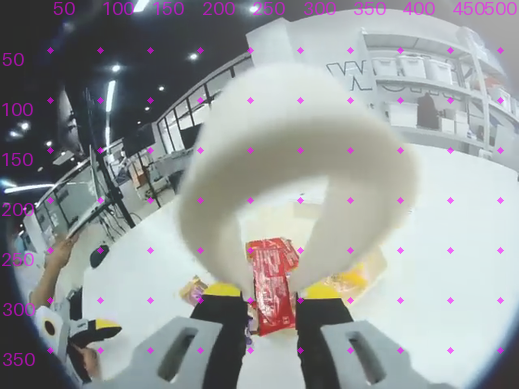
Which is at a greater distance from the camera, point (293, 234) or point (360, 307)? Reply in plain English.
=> The farther one is point (293, 234).
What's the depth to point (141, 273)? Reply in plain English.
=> Its depth is about 25.9 cm.
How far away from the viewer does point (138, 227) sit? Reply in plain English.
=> About 46.2 cm from the camera.
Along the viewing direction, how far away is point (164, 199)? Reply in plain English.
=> Around 283.6 cm.
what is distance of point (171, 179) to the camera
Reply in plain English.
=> It's 232.8 cm away.
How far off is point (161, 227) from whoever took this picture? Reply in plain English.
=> 41.9 cm, roughly.
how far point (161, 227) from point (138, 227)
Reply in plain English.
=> About 15.1 cm apart.
